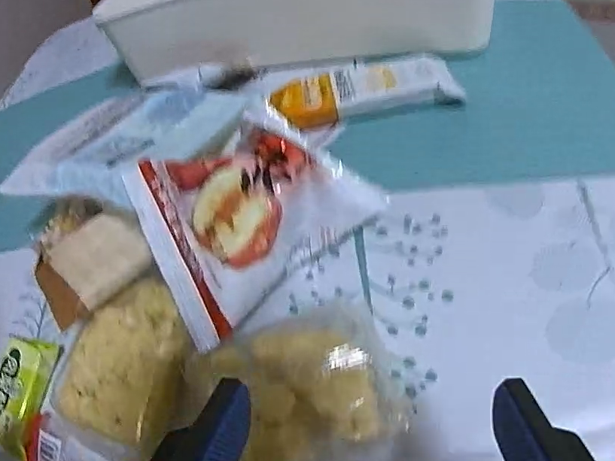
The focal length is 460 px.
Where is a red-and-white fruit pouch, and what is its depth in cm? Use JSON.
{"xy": [229, 220], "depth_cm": 17.8}
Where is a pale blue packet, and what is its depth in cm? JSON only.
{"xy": [166, 125], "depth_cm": 25.7}
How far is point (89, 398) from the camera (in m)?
0.176
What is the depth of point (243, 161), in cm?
18.1
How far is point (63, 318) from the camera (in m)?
0.180
